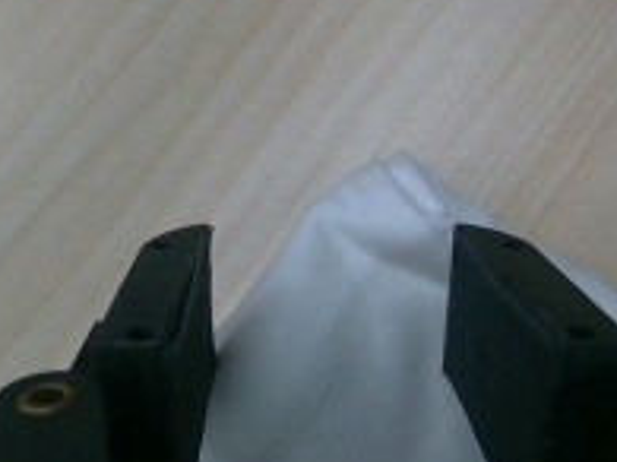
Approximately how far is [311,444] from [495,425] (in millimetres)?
50

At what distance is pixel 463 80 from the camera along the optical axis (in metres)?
0.162

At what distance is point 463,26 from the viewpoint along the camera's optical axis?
0.166 metres

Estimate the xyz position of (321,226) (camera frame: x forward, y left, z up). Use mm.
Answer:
(144, -2, 1)

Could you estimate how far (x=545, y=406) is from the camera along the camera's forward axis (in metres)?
0.074

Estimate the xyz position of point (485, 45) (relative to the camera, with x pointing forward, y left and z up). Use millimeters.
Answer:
(164, -42, 44)

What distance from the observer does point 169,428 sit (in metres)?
0.075

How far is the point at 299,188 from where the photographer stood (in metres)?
0.160

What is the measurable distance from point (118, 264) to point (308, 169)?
0.164 ft

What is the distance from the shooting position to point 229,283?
0.511 feet

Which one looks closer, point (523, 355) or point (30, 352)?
point (523, 355)

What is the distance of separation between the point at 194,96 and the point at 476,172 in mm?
70

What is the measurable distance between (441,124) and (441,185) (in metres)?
0.017

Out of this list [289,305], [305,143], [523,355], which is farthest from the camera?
[305,143]

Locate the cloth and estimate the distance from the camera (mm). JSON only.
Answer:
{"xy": [352, 454], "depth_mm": 127}

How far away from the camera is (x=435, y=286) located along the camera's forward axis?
0.133m

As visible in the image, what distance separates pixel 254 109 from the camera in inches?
6.57

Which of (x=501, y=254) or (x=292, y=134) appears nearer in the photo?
(x=501, y=254)
